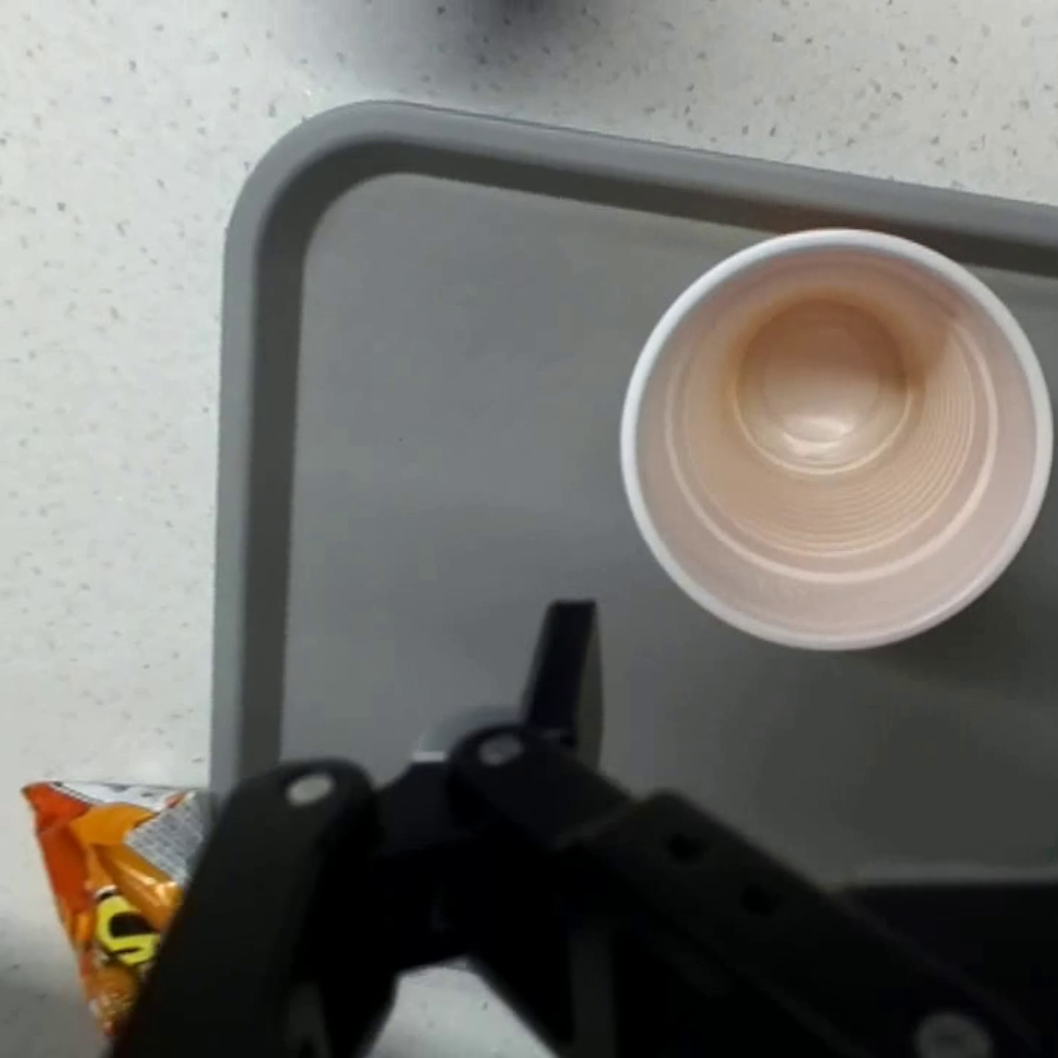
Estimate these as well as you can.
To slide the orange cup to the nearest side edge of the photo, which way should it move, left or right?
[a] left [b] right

[b]

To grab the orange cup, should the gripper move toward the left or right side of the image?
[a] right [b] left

[a]

